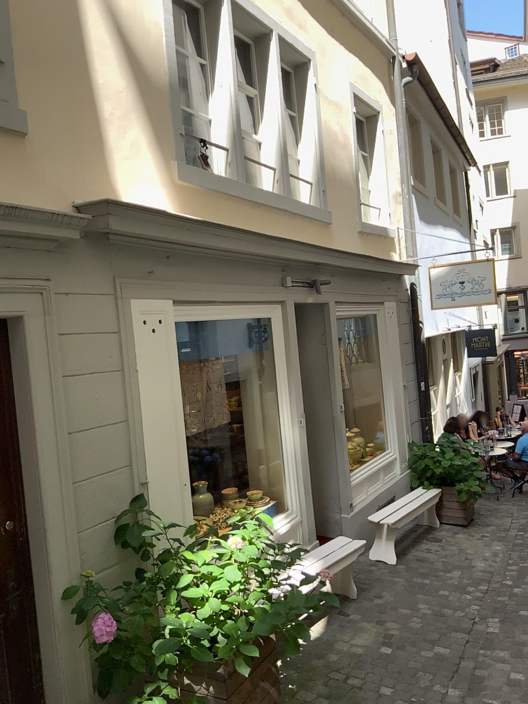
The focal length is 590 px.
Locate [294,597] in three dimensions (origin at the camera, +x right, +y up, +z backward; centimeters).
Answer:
(15, -125, -296)

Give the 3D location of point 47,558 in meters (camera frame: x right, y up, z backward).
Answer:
(-1.12, -1.07, -3.01)

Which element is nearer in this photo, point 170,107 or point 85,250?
point 85,250

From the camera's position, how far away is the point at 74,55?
333cm

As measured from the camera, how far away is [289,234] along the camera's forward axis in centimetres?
495

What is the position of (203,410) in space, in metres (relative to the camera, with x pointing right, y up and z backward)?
(-0.52, -0.51, -4.98)

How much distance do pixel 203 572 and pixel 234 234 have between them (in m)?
2.35

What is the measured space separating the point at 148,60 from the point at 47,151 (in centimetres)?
119

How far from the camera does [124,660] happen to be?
292cm

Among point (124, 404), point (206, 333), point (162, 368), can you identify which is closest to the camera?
point (124, 404)

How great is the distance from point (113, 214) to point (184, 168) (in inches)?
43.4

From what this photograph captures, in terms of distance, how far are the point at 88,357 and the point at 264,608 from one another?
163 cm

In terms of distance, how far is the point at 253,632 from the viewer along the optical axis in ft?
9.36

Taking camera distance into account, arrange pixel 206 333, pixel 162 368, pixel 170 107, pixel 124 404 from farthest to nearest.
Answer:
pixel 206 333
pixel 170 107
pixel 162 368
pixel 124 404

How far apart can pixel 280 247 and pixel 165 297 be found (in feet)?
4.13

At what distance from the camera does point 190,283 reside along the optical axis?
4.15 m

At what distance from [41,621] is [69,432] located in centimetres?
97

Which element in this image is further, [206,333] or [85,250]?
[206,333]

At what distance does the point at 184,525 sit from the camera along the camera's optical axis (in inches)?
140

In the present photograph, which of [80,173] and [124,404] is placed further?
[124,404]

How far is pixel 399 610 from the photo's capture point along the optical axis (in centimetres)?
473

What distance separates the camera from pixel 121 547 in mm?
3395

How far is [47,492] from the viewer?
9.88 ft
